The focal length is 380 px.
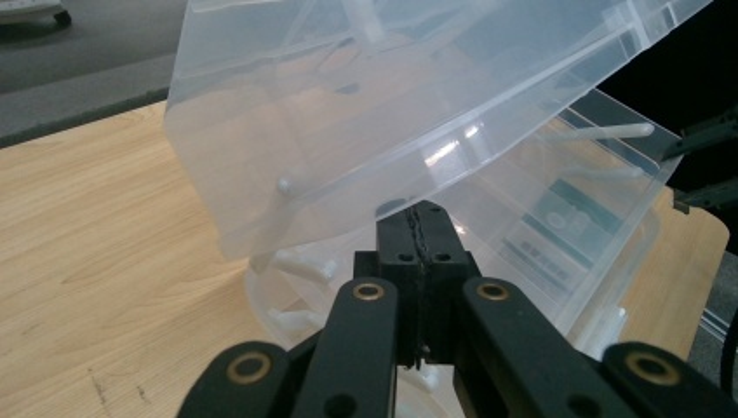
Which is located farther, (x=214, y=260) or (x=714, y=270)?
(x=714, y=270)

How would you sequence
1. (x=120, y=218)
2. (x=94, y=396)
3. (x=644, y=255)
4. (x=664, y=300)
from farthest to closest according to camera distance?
(x=664, y=300)
(x=120, y=218)
(x=644, y=255)
(x=94, y=396)

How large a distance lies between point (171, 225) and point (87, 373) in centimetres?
13.4

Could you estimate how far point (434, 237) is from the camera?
91 mm

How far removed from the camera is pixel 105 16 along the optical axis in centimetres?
152.9

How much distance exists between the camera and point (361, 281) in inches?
3.05

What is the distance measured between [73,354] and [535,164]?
43.0cm

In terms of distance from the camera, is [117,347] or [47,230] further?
[47,230]

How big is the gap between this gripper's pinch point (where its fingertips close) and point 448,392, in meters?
0.240

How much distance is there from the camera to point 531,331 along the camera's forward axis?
0.061 m

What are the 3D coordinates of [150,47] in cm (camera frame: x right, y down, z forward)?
(-85.2, -62.9, 145.9)

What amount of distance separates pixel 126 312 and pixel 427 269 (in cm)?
30.5

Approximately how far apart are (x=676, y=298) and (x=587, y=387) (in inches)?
18.48

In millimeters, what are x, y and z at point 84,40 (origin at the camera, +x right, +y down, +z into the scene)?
(-1075, -635, 1413)

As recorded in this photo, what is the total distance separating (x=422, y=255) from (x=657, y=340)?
0.405 m

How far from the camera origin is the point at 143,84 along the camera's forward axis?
1.328 m

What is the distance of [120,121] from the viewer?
16.69 inches

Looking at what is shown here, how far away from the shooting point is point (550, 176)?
1.249ft

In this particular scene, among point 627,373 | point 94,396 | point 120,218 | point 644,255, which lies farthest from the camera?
point 120,218

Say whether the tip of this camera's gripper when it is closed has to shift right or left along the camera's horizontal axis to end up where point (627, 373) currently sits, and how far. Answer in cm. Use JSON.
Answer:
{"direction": "right", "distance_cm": 2.7}

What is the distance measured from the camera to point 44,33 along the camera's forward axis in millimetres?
1392

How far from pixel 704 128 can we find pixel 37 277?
0.493 meters

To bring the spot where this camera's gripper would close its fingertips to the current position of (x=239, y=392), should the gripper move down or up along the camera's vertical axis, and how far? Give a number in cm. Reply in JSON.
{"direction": "down", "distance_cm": 1.8}

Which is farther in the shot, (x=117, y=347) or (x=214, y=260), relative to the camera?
(x=214, y=260)

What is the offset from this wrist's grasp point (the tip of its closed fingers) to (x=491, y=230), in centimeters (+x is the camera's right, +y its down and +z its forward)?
(10.9, 1.3, 25.3)

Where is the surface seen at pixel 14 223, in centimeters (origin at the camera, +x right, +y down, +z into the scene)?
(-30.9, 1.2, 32.7)

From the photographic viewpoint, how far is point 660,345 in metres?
0.363
